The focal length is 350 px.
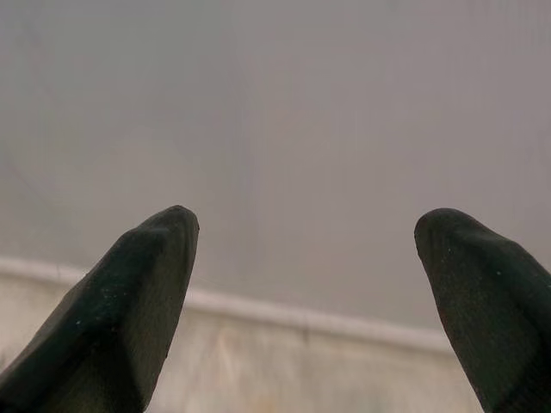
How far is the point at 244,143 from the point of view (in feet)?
0.944

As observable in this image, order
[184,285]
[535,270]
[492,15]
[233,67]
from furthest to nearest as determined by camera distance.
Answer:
[233,67], [492,15], [184,285], [535,270]

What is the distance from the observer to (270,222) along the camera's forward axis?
1.221ft

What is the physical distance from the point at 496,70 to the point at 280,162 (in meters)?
0.164

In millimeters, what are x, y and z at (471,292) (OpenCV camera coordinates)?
(42, 19, 73)

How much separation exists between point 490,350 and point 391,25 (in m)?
0.188

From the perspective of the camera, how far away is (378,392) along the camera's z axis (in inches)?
24.24

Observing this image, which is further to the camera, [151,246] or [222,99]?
[222,99]

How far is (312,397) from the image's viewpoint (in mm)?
612

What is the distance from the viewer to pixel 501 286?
2.52 inches

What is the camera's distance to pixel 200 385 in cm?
62.2

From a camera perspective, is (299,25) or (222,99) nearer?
(299,25)

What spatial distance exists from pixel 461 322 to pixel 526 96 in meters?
0.210

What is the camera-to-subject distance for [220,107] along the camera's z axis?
263 millimetres

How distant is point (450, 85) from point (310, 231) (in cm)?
19.8

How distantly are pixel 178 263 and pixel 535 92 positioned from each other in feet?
0.809

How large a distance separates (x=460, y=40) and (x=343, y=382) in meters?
0.598

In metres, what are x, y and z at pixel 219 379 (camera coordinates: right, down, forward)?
(-0.097, 0.321, 0.628)

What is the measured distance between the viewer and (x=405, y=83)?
0.226m

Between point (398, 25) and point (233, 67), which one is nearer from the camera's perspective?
point (398, 25)

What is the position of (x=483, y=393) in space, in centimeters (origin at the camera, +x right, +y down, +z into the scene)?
(4.3, 3.9, 7.0)

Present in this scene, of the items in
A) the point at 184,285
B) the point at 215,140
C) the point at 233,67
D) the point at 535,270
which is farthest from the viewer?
the point at 215,140

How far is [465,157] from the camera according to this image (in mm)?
263
